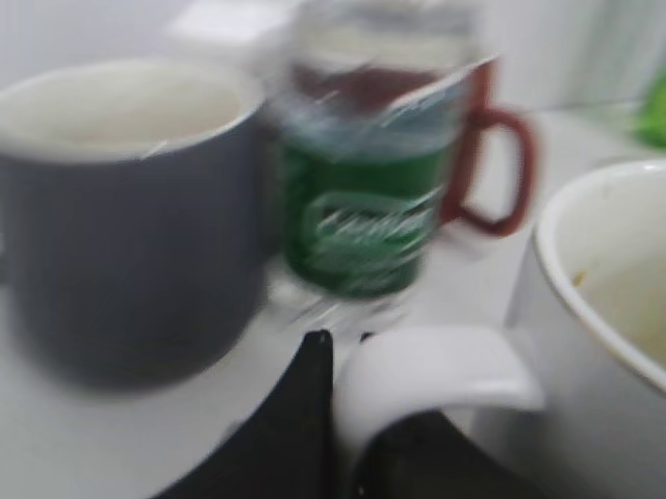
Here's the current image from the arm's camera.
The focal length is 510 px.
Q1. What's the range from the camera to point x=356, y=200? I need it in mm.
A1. Roughly 152 mm

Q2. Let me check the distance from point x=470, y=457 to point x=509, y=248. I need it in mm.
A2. Roughly 215 mm

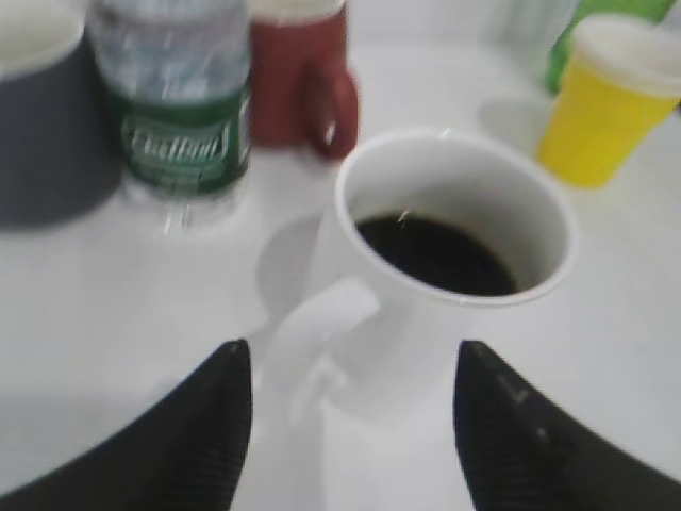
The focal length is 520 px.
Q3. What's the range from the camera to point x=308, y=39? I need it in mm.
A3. Roughly 259 mm

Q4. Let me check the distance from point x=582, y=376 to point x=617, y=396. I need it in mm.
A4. Roughly 16 mm

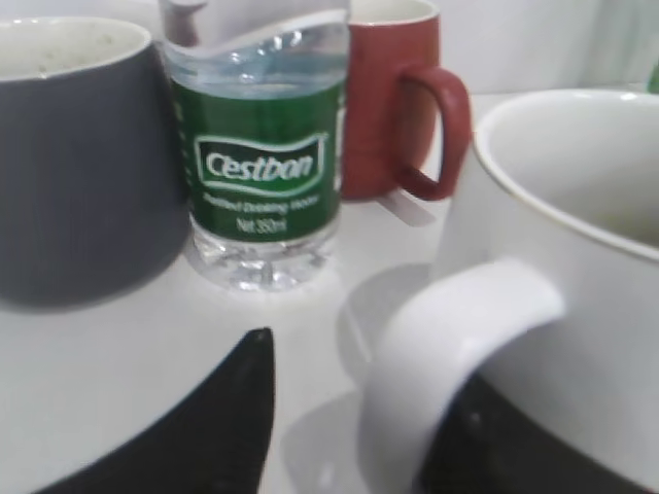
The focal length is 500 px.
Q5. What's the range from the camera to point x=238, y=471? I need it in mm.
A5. Roughly 85 mm

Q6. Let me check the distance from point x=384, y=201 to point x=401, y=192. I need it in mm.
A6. Roughly 12 mm

